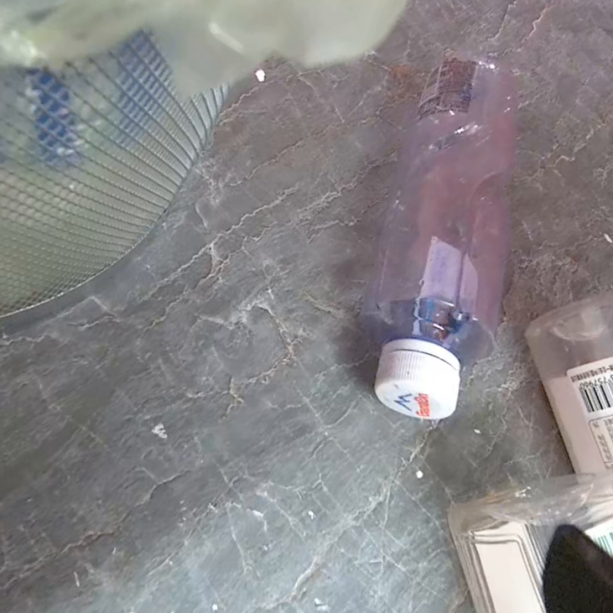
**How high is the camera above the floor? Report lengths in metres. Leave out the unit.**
0.224

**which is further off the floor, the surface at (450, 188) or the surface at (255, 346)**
surface at (450, 188)

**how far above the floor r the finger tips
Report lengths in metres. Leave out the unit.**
0.123

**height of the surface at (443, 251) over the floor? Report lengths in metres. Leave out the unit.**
0.051

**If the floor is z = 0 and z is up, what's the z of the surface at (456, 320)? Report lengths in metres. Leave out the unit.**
0.050

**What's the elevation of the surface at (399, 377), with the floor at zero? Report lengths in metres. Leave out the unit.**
0.036

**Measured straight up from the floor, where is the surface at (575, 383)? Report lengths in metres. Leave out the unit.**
0.033

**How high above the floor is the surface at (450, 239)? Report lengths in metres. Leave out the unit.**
0.051

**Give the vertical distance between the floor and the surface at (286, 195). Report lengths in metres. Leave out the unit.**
0.000

